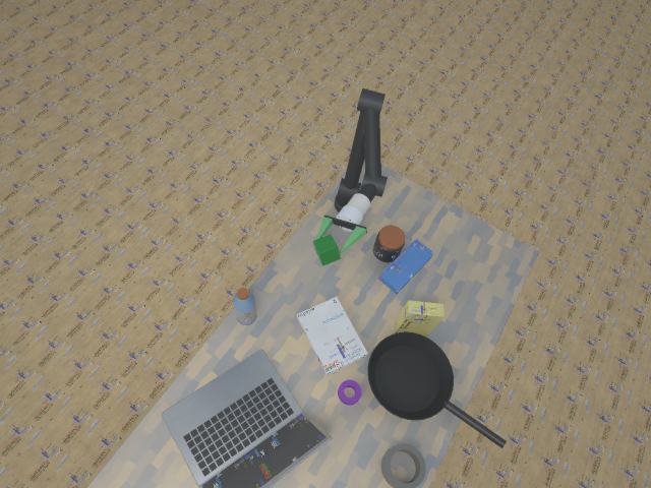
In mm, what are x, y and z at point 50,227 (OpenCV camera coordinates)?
(-1389, -85, 2358)

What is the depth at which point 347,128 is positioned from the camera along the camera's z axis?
286.1cm

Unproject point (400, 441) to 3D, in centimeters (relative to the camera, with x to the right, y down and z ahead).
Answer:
(19.8, 52.3, 123.6)

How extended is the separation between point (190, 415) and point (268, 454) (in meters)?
0.239

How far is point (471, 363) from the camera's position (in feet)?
4.452

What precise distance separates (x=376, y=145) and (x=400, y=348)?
0.582m

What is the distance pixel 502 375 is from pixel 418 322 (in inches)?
45.38

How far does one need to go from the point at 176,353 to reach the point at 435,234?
1291 mm

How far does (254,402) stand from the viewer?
1.239 m

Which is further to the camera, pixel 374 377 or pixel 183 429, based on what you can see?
pixel 374 377

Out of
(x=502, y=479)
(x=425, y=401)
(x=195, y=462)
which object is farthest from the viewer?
(x=502, y=479)

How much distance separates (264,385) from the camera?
126.1 cm

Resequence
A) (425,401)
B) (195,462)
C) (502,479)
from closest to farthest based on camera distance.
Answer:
(195,462)
(425,401)
(502,479)

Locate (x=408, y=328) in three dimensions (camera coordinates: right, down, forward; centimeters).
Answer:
(23.7, 24.3, 133.5)

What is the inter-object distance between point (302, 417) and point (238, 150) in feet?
6.053

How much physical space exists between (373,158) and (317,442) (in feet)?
2.434

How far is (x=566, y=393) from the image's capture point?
218.3cm

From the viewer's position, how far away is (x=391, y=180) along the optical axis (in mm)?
1654

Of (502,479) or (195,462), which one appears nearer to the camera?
(195,462)

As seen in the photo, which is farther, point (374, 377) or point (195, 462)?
point (374, 377)

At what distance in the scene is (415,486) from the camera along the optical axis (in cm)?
114.4

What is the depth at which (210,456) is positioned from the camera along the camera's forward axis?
3.825 ft

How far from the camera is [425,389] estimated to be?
1.304 m
